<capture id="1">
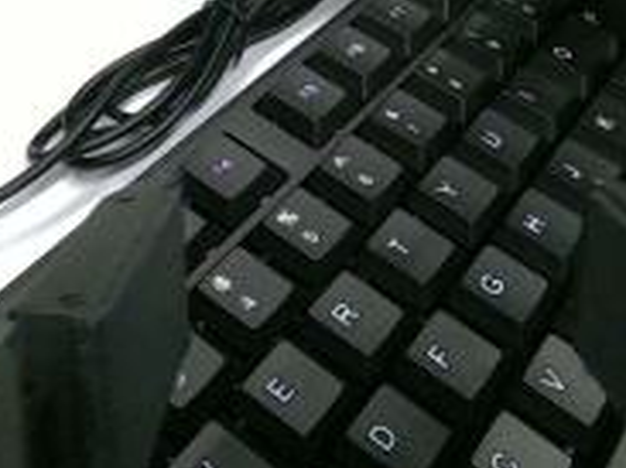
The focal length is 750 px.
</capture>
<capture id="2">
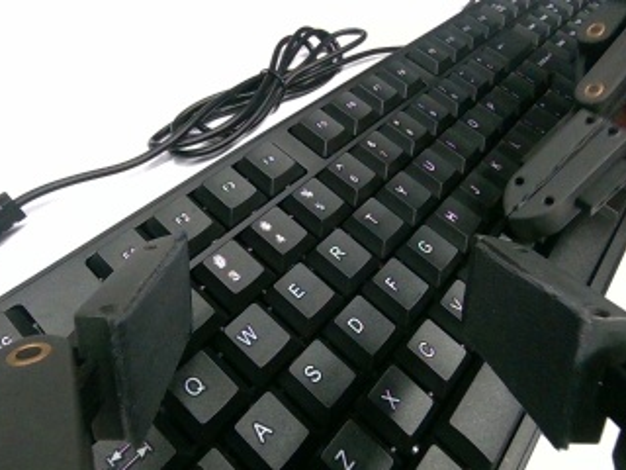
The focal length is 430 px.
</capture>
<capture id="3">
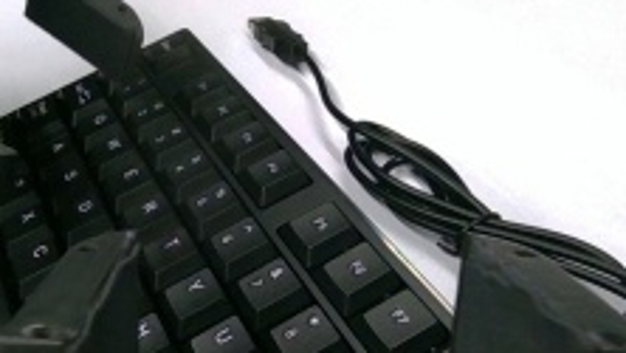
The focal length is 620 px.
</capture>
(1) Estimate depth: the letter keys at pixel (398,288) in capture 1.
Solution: 0.147 m
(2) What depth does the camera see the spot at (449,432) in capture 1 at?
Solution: 0.130 m
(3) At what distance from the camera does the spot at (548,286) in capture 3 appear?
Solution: 0.084 m
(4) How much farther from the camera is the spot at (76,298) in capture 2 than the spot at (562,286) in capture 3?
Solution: 0.026 m
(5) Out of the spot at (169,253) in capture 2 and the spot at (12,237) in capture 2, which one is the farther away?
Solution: The spot at (12,237) in capture 2
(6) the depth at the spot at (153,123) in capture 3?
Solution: 0.224 m
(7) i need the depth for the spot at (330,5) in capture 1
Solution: 0.222 m
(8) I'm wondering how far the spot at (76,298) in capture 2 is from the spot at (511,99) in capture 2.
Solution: 0.197 m
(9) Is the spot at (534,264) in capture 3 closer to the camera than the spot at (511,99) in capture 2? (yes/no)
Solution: Yes
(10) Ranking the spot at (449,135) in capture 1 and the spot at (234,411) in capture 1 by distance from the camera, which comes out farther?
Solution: The spot at (449,135) in capture 1
